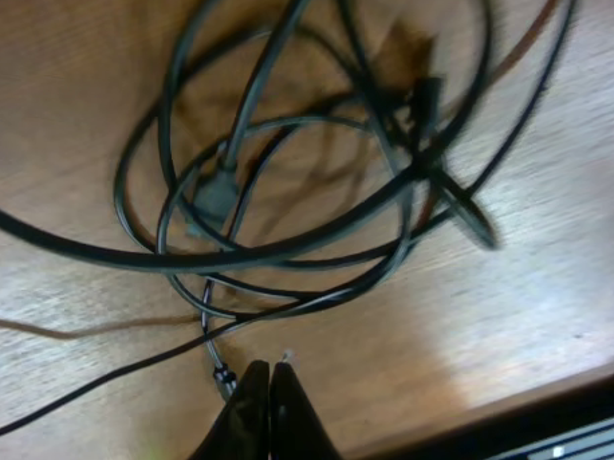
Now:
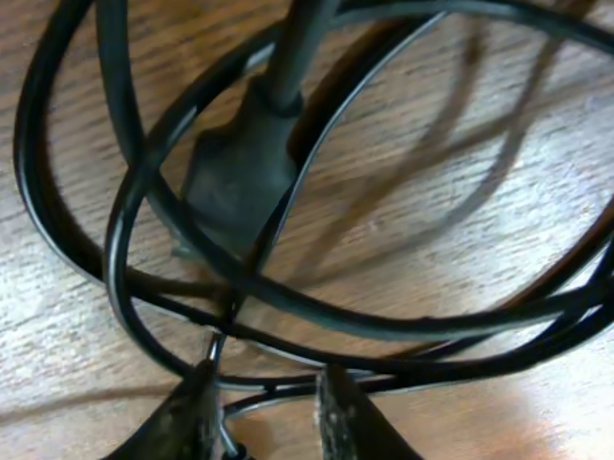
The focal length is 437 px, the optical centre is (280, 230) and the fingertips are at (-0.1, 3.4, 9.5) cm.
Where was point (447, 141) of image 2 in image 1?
[323, 176]
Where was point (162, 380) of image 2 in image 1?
[178, 314]
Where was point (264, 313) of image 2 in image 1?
[236, 268]
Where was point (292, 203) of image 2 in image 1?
[247, 206]
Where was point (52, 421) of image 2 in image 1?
[111, 341]
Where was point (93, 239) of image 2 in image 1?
[146, 227]
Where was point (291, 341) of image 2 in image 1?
[252, 284]
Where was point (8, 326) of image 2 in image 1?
[94, 277]
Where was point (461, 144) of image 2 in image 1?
[332, 177]
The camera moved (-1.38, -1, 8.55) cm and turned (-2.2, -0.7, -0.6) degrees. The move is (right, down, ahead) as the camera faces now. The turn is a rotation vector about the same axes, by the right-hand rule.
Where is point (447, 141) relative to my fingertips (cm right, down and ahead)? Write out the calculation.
Same point in image 1: (323, 176)
Lens distortion: small
Without the rotation = (323, 176) rotated by (2.2, 0.7, 0.6) degrees = (329, 159)
Disparity in x = 329 - 447 = -118 px
Pixels from centre = 329 - 280 = 49 px
Depth = (focal length · move right - pixels from centre · move ahead) / disparity = (437 · (-1.38) - 49 · 8.55) / (-118) = (-603.06 - 418.95) / (-118) = -1022.01 / (-118) = 8.7 cm
Right of the camera = (x - centre x) · depth / focal length = (447 - 280) · 8.7 / 437 = 3.3 cm
Down from the camera = (y - centre y) · depth / focal length = (141 - 230) · 8.7 / 437 = -1.8 cm
From the fingertips = (right, down, depth) - fingertips = (3.3, -1.8, 8.7) - (-0.1, 3.4, 9.5) = (3.4, -5.2, -0.8) cm
Would the fingertips close on that exact spot? no
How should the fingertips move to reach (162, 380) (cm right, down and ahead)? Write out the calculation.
Same point in image 1: (178, 314)
Lens distortion: small
Without the rotation = (178, 314) rotated by (2.2, 0.7, 0.6) degrees = (183, 295)
Disparity in y = 295 - 380 = -85 px
Pixels from centre = 295 - 230 = 65 px
Depth = (focal length · move down - pixels from centre · move ahead) / disparity = (437 · (-1) - 65 · 8.55) / (-85) = (-437 - 555.75) / (-85) = -992.75 / (-85) = 11.7 cm
Right of the camera = (x - centre x) · depth / focal length = (162 - 280) · 11.7 / 437 = -3.2 cm
Down from the camera = (y - centre y) · depth / focal length = (380 - 230) · 11.7 / 437 = 4.0 cm
From the fingertips = (right, down, depth) - fingertips = (-3.2, 4.0, 11.7) - (-0.1, 3.4, 9.5) = (-3.1, 0.6, 2.2) cm
Would the fingertips close on that exact spot? no
